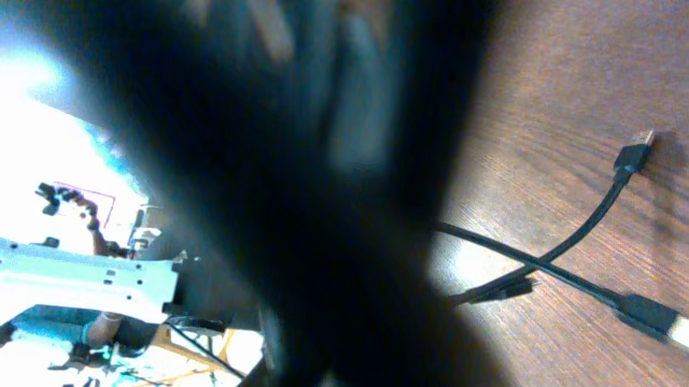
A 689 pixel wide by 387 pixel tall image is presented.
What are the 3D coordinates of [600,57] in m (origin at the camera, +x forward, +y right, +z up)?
(0.269, 0.201, 0.105)

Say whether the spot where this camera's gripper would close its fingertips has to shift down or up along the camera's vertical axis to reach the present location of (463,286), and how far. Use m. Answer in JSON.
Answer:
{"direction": "down", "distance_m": 0.047}

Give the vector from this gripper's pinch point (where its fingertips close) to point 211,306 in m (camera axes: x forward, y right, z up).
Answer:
(0.323, -0.156, -0.103)

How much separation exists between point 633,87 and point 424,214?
0.620 feet

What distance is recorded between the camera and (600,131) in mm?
252

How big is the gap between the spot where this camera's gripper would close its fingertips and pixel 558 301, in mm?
212

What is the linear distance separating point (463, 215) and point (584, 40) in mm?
175

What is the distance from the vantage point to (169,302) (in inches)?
15.42

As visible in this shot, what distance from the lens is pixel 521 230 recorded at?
10.86 inches

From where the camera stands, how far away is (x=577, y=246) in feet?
0.789

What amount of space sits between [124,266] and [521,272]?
39.6cm

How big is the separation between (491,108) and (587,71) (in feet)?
0.268

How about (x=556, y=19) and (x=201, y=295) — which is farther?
(x=201, y=295)

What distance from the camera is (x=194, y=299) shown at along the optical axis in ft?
1.345

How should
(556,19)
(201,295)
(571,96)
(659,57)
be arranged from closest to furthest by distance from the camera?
(659,57)
(571,96)
(556,19)
(201,295)

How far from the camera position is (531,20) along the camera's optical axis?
0.332 m

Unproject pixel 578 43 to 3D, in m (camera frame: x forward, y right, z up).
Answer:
(0.287, 0.197, 0.123)

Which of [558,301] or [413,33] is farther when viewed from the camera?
[413,33]

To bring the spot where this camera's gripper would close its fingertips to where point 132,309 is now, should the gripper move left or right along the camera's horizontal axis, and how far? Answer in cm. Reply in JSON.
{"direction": "left", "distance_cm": 22.6}

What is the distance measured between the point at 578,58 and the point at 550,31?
0.046m

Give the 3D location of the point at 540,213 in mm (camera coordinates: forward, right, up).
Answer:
(268, 154, -16)

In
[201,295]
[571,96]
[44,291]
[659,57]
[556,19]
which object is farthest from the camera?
[201,295]

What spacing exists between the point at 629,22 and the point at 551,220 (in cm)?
16.1

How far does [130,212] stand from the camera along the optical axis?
2.511 metres

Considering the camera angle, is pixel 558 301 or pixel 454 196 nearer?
pixel 558 301

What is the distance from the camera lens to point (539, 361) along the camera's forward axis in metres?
0.236

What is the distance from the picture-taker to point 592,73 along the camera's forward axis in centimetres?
27.0
